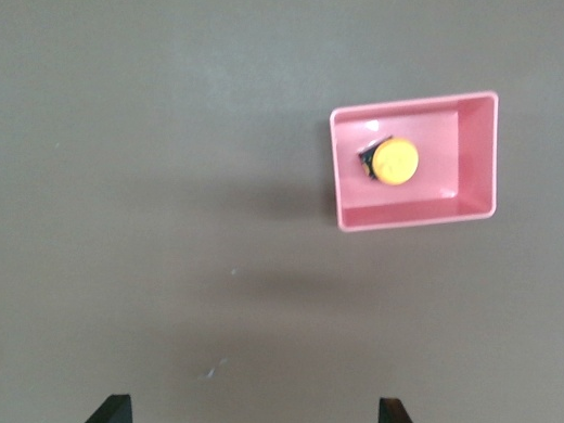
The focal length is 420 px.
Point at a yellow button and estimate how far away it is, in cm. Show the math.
Pixel: (396, 156)
Opposite edges: (391, 183), (399, 139)
Size in pixels = sqrt((399 - 391)^2 + (183 - 139)^2) = 45 px
Real size: about 3.7 cm
Distance = focal length * real size / size in pixels = 420 * 3.7 / 45 = 34.5 cm
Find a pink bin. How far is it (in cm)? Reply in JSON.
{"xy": [451, 129], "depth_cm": 42.8}
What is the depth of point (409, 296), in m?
0.479
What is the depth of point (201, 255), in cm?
47.0
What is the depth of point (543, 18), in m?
0.401
